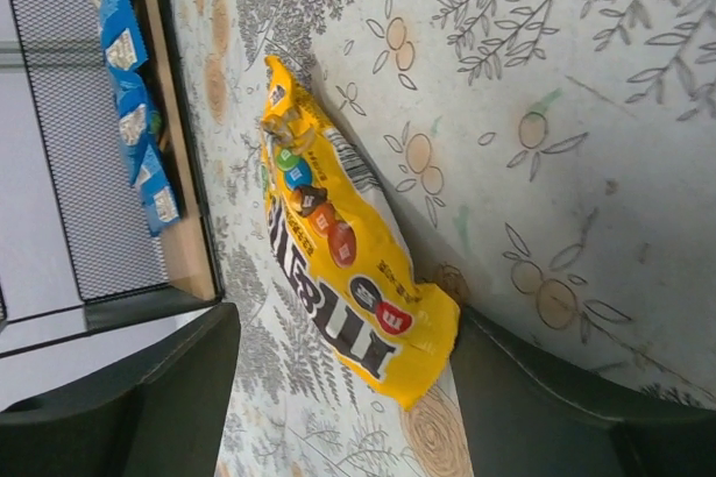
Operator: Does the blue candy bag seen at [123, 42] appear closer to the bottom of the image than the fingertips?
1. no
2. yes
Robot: 1
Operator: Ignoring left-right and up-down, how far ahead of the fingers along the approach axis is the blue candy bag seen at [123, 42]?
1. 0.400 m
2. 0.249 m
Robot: 2
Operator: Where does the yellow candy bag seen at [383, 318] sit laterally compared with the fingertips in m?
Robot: Right: 0.011 m.
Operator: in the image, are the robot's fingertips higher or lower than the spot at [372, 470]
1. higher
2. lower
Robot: 1
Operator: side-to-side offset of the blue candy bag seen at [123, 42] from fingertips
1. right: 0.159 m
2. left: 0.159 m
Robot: 2
